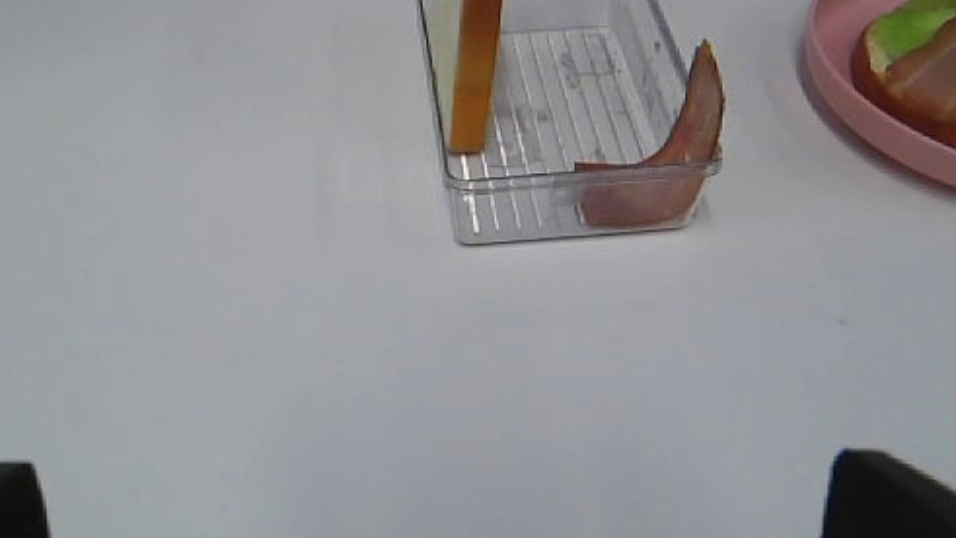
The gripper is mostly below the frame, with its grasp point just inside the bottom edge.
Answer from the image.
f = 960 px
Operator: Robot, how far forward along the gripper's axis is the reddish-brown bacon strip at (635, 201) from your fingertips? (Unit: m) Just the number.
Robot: 0.353
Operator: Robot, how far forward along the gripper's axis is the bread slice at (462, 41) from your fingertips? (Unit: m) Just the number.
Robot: 0.380
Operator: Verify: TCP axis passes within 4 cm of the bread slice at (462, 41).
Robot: yes
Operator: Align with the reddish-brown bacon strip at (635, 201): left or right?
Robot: right
